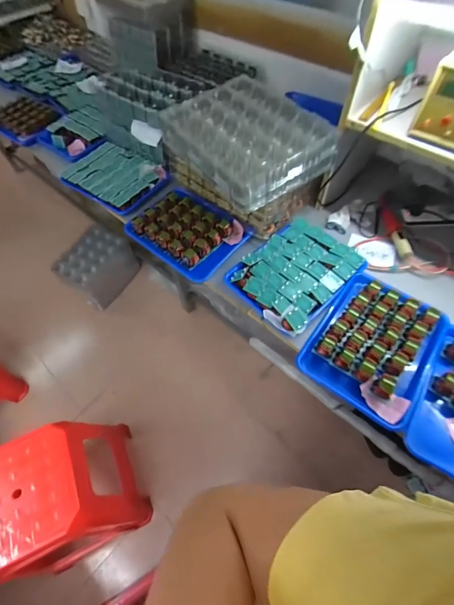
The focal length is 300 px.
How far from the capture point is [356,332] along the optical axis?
71.7 centimetres

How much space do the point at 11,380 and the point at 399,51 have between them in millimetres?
1873

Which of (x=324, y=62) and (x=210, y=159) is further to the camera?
(x=324, y=62)

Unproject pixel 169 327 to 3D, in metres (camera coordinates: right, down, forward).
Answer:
(-0.323, 0.143, 1.683)

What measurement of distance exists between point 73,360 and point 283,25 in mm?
1788

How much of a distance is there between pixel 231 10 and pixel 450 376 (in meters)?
1.516

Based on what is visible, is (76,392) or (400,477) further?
(76,392)

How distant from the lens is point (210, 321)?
161.3 cm

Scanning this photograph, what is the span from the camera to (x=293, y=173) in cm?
74.4

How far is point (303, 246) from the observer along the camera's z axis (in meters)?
0.852

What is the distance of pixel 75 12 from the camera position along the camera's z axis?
6.266 ft

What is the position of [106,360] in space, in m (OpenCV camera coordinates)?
(-0.661, 0.321, 1.651)

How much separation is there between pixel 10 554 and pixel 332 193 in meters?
1.456

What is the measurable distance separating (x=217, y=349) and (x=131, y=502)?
0.759m

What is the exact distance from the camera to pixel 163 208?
3.091 ft

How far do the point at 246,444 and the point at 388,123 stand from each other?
1.321 metres

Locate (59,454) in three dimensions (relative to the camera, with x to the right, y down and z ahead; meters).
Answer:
(-0.466, 0.424, 0.834)

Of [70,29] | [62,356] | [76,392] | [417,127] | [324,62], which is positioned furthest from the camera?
[70,29]

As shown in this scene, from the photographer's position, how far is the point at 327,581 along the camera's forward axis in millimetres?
167

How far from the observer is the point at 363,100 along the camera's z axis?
75.8 centimetres

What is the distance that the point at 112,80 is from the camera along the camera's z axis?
3.508 feet

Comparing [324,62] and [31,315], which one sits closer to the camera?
[324,62]

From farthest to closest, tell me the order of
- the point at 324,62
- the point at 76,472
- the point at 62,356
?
1. the point at 62,356
2. the point at 324,62
3. the point at 76,472
